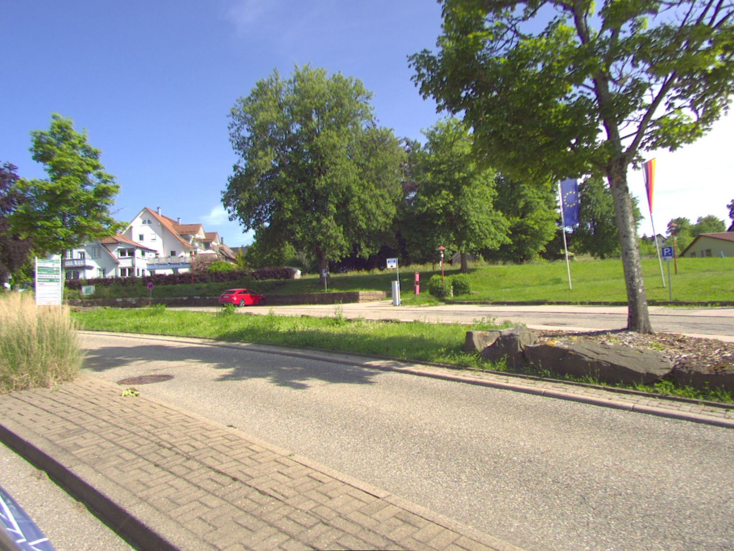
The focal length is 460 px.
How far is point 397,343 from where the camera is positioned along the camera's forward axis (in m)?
9.28

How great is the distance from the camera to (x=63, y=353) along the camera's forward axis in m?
6.34

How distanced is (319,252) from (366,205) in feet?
16.8

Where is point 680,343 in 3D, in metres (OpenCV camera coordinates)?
(4.35, 0.91, 6.39)

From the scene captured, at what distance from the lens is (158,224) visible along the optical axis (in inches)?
3111

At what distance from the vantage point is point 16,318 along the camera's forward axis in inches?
290

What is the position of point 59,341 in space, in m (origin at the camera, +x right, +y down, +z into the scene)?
(-4.22, 0.88, 6.25)

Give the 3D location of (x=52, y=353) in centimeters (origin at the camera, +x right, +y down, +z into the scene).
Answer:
(-428, 103, 620)

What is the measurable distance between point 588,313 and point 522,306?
23.2 feet

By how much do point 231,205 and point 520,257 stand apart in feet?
110

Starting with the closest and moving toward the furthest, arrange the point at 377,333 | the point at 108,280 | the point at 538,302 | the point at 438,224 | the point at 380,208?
the point at 377,333, the point at 538,302, the point at 380,208, the point at 438,224, the point at 108,280

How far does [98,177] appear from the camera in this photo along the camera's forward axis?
78.6 ft

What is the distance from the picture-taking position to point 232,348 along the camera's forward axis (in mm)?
10588

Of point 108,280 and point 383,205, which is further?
point 108,280

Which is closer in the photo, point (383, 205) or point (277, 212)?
point (383, 205)

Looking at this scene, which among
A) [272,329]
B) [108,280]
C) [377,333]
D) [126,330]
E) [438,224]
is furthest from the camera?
[108,280]

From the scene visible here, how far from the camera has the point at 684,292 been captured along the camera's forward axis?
80.9ft

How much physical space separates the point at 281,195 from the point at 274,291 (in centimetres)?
957

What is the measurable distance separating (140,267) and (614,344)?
6662 cm

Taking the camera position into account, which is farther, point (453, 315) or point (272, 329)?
point (453, 315)

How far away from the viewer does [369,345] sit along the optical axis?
29.7ft

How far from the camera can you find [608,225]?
70.2 m

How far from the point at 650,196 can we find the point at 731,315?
9998 mm
